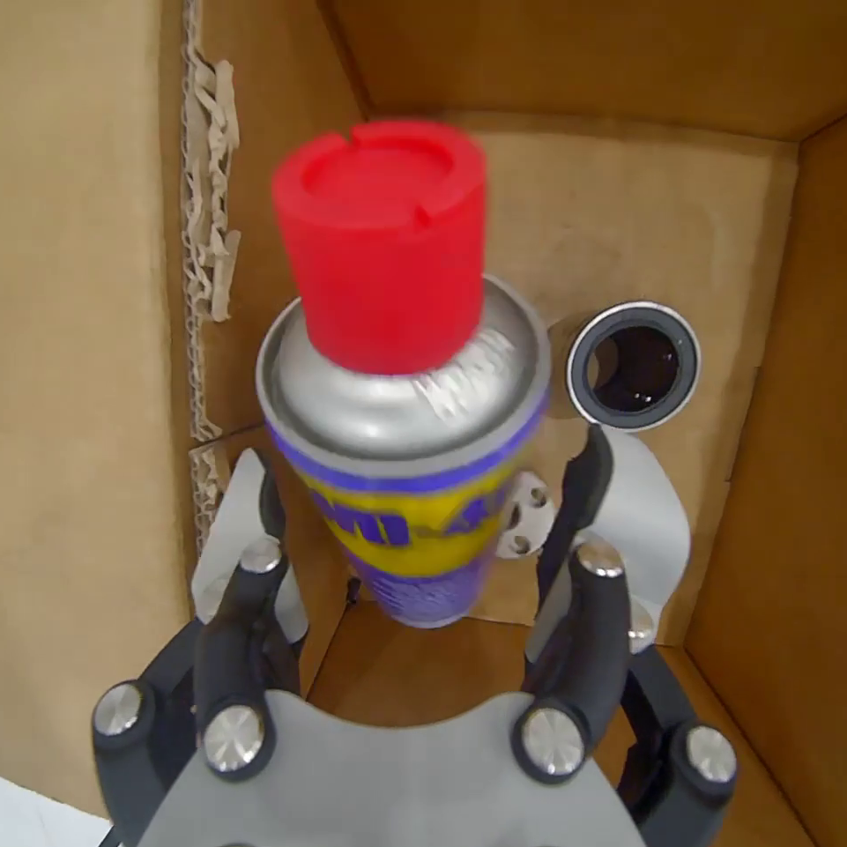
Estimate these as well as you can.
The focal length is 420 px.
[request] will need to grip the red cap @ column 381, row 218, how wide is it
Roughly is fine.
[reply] 3 cm
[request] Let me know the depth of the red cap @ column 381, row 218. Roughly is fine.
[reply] 5 cm
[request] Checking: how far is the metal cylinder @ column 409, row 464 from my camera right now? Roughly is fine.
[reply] 7 cm
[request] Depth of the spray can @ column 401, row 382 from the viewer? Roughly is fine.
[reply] 7 cm
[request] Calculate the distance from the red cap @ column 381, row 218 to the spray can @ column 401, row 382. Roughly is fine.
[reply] 3 cm
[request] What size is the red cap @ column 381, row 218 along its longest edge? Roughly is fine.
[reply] 4 cm
